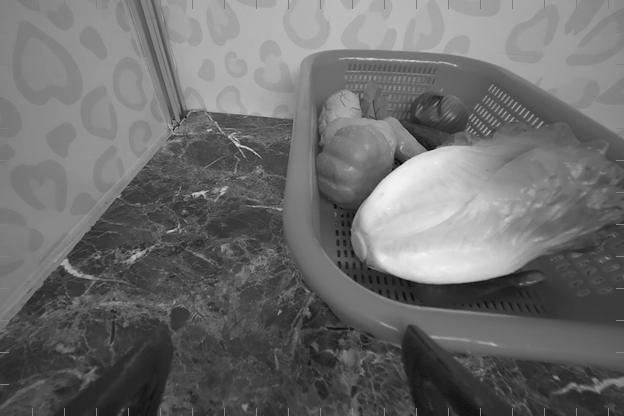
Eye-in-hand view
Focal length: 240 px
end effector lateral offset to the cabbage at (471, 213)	11.6cm to the right
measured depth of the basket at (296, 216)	14.4cm
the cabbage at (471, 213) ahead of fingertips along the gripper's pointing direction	6.5cm
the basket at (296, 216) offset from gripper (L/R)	0.9cm to the right
